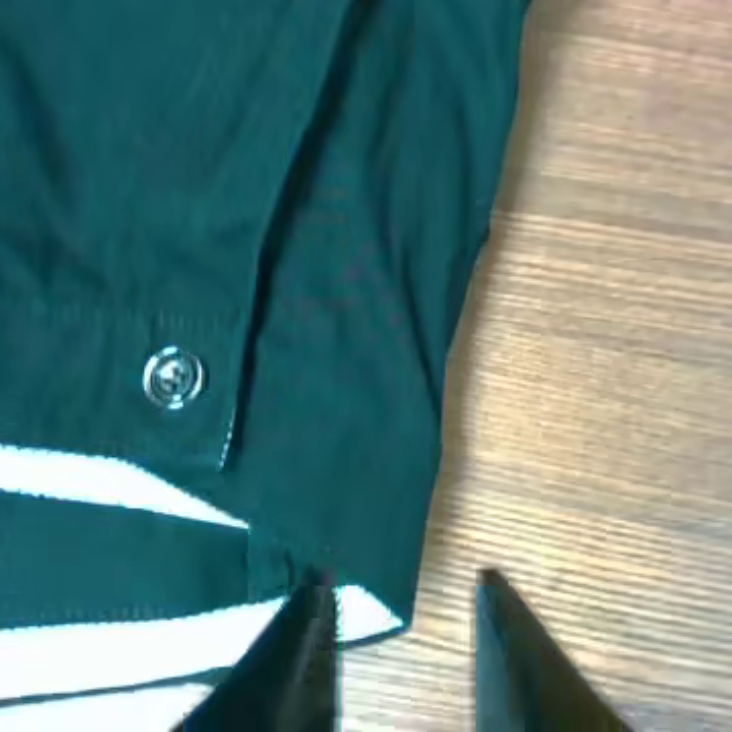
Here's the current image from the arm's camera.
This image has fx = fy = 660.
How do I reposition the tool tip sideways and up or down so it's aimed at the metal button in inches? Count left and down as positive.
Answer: [2.3, 0.0]
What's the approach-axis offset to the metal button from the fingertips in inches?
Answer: 2.9
